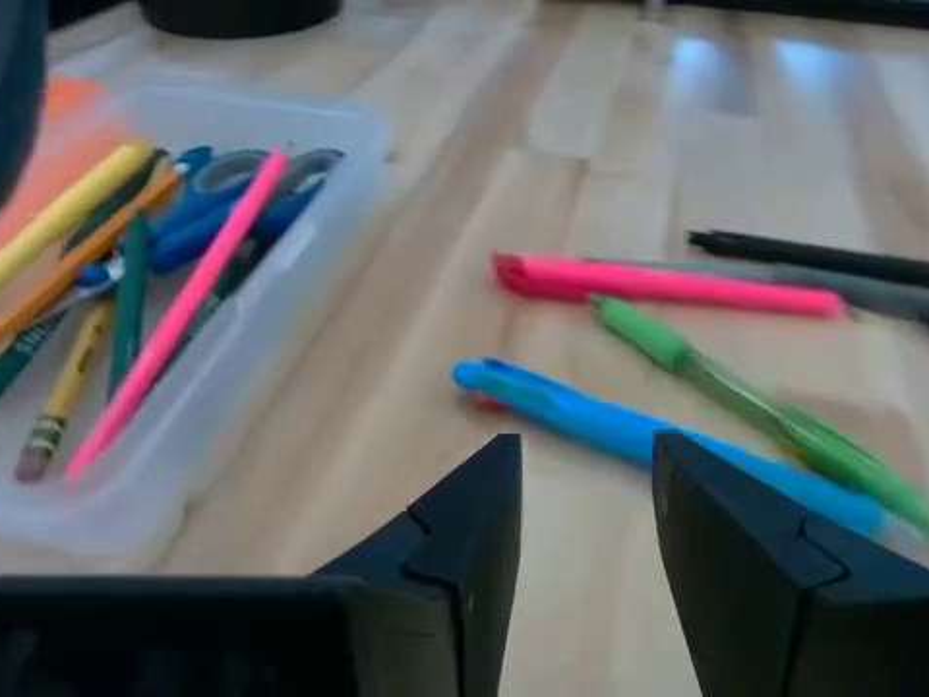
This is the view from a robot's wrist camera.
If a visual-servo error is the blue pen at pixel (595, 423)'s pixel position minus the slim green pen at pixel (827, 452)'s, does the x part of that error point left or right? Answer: left
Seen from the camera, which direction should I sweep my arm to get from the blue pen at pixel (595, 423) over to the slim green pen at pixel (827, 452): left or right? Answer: right
